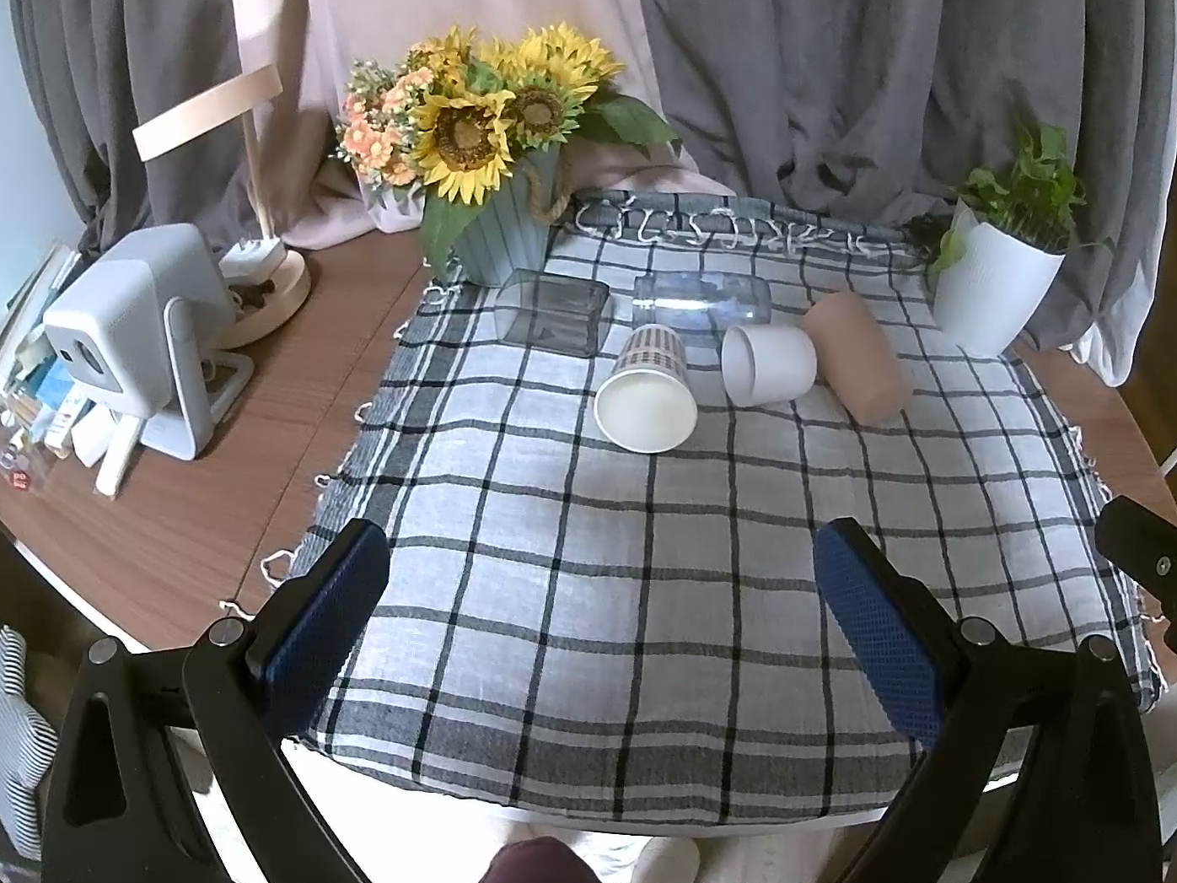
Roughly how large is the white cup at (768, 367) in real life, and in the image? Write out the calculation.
Actual size ≈ 6.5 cm
Endpoints: (766, 323), (771, 404)
Size in the image = √((771 − 766)² + (404 − 323)²) = 81 px
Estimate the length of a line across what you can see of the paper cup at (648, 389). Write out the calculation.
Actual size ≈ 7.1 cm
Endpoints: (613, 368), (697, 420)
Size in the image = √((697 − 613)² + (420 − 368)²) = 99 px
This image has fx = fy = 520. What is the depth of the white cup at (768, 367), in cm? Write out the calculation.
Depth = focal length × actual size ÷ size in the image = 520 × 6.5 ÷ 81 = 41.7 cm
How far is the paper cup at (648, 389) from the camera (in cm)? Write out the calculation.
Depth = focal length × actual size ÷ size in the image = 520 × 7.1 ÷ 99 = 37.3 cm
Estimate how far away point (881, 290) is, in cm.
56.5
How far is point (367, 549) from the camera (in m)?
0.093
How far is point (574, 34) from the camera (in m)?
0.458
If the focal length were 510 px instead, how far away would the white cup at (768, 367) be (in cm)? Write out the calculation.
Depth = focal length × actual size ÷ size in the image = 510 × 6.5 ÷ 81 = 40.9 cm
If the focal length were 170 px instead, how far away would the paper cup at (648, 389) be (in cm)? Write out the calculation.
Depth = focal length × actual size ÷ size in the image = 170 × 7.1 ÷ 99 = 12.2 cm
